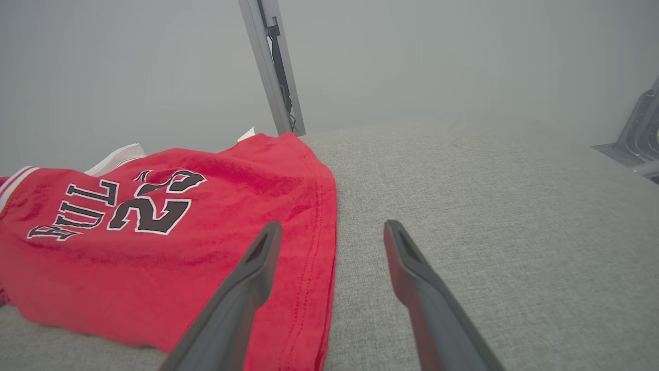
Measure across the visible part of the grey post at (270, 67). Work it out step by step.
Real size ~ 7.4 cm
Endpoints: (258, 71), (291, 63)
Size in pixels = sqrt((291 - 258)**2 + (71 - 63)**2) = 34 px
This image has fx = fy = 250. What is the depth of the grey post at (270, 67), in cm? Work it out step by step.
Depth = focal length * real size / size in pixels = 250 * 7.4 / 34 = 54.4 cm
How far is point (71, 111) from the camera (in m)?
0.568
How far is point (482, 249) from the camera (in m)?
0.165
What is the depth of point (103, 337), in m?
0.147
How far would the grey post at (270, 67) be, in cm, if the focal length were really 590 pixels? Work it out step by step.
Depth = focal length * real size / size in pixels = 590 * 7.4 / 34 = 128.4 cm
